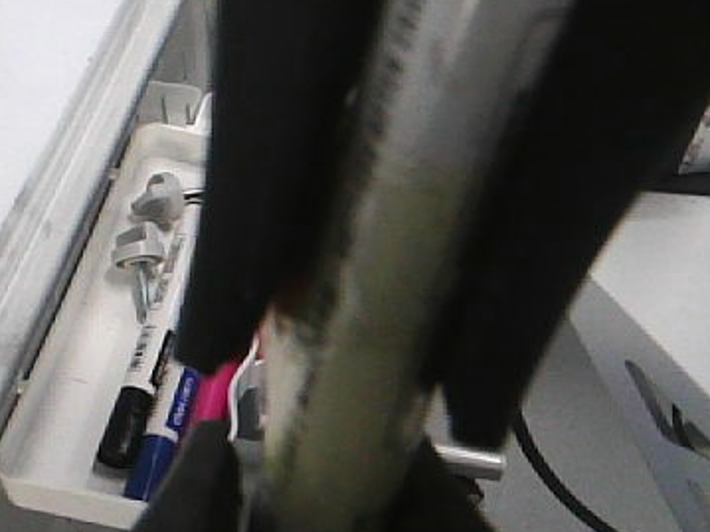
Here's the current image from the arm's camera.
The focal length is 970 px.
Question: Tell me the distance between the surface at x=653, y=388 and the surface at x=683, y=349.
Answer: Straight line: 3.0 cm.

Question: Answer this for the image: the surface at x=683, y=349 closer to the camera than the surface at x=117, y=62? (Y/N)
Answer: N

Question: Need the closer of the surface at x=311, y=289 and the surface at x=663, y=283 to the camera.
Answer: The surface at x=311, y=289 is closest.

Question: Need the closer of the surface at x=653, y=388 and the surface at x=487, y=137 to the camera.
Answer: Should be the surface at x=487, y=137.

Question: Compute the depth of the surface at x=665, y=297 in camera coordinates.
Answer: 42.3 cm.

